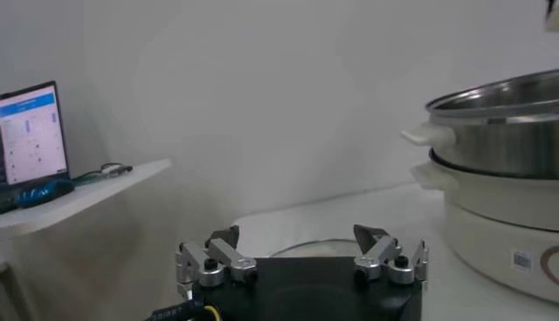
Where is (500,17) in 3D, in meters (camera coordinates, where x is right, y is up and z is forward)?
(0.477, 0.318, 0.622)

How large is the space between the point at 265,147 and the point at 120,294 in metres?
0.671

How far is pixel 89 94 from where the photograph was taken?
767mm

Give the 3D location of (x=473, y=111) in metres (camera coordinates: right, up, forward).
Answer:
(0.203, 0.055, 0.301)

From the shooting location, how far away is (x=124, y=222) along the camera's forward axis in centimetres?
84.1

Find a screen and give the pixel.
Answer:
(33, 131)

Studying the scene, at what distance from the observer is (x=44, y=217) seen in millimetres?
368

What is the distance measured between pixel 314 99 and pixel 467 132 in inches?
16.80

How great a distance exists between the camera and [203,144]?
2.496 feet

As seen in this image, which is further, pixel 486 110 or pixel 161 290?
pixel 161 290

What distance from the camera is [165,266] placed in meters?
0.858

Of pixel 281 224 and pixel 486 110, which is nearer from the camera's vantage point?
pixel 486 110

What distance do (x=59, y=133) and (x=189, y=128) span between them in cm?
29.9

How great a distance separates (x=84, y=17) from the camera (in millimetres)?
721

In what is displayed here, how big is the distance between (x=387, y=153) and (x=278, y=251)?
0.372 metres

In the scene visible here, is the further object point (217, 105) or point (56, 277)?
point (56, 277)

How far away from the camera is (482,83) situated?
25.87 inches

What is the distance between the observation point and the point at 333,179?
74.4 centimetres
